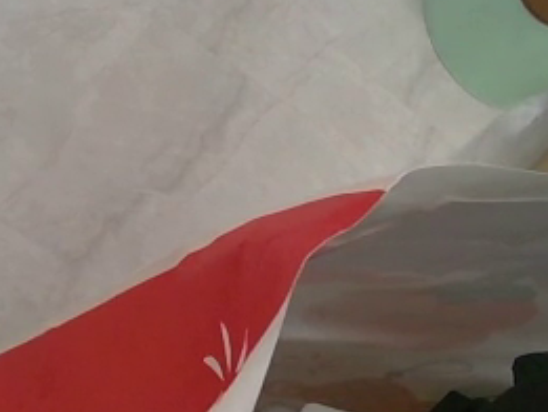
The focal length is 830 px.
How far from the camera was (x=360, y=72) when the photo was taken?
0.510 m

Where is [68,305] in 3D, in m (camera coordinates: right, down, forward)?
(-0.090, 0.044, 0.353)

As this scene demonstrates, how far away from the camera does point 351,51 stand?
1.677 ft

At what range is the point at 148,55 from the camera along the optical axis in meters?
0.422

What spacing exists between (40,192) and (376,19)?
263 millimetres

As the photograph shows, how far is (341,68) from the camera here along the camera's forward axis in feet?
1.645

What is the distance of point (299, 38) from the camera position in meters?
0.489

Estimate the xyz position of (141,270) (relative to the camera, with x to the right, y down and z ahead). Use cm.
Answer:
(-6.2, 3.0, 37.9)

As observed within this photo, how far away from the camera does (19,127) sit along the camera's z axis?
0.366 m

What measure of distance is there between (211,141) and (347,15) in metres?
0.145

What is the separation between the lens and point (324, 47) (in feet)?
1.637

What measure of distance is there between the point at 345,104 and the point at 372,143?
28 mm

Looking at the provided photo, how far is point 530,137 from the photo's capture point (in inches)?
23.07

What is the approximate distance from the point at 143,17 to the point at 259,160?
0.096m

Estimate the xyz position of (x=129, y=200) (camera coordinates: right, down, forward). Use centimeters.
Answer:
(-6.9, -0.3, 38.8)

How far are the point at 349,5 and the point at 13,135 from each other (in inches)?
9.67

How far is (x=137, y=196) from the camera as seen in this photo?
391mm
